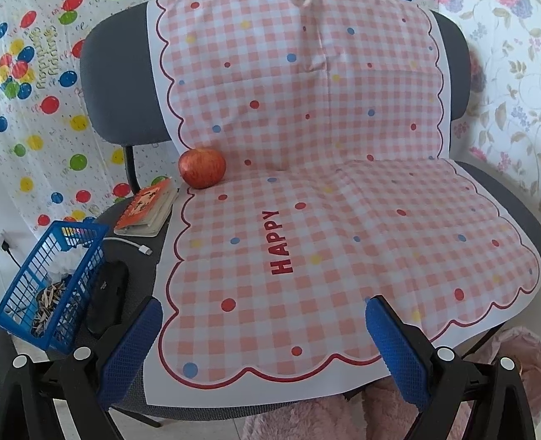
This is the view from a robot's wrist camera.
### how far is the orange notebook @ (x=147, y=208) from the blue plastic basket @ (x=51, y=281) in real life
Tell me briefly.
About 176 mm, straight-line.

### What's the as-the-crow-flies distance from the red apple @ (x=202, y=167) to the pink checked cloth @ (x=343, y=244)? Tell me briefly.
Close to 252 mm.

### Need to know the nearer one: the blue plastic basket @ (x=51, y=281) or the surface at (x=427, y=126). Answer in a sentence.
I'd say the blue plastic basket @ (x=51, y=281).

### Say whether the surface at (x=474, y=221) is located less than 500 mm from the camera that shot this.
yes

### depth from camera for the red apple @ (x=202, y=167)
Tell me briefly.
Approximately 401 mm.

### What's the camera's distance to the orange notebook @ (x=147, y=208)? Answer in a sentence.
The camera is 341 mm from the orange notebook @ (x=147, y=208).

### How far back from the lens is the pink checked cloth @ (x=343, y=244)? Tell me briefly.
286 mm or so.

